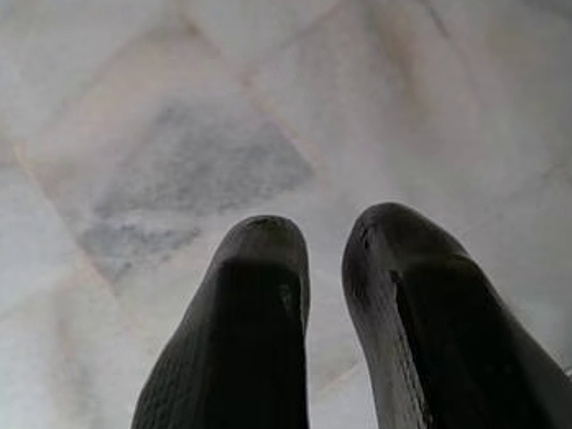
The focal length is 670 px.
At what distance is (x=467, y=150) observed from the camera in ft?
2.261

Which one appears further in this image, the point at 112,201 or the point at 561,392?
the point at 112,201

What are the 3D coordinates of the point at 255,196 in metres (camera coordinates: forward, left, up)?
(0.709, 0.032, 0.019)

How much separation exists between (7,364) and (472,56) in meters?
0.597

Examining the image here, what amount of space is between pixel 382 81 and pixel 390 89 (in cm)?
1.3

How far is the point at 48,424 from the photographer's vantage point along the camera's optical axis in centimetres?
70.3

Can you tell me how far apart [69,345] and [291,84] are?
1.206 ft

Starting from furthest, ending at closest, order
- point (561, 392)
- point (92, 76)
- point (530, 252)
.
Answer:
1. point (92, 76)
2. point (530, 252)
3. point (561, 392)

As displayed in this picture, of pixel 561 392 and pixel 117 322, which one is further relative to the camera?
pixel 117 322

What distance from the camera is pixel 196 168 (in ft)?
2.378

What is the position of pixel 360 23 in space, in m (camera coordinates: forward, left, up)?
(0.732, -0.082, 0.210)

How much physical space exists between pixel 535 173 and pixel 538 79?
0.102 metres

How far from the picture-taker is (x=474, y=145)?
0.689 meters

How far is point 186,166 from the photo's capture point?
2.385ft

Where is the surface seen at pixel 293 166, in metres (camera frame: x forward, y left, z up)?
(0.709, -0.008, 0.051)

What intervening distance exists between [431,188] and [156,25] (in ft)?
1.202

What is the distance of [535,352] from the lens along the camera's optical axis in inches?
2.65

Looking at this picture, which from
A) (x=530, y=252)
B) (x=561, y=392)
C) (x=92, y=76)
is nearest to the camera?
(x=561, y=392)

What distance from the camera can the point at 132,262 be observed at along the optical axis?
2.354ft

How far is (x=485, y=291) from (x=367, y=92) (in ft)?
2.163

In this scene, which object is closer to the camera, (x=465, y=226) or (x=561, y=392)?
(x=561, y=392)

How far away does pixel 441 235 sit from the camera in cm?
8.5

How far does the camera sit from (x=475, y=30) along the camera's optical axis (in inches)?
28.11
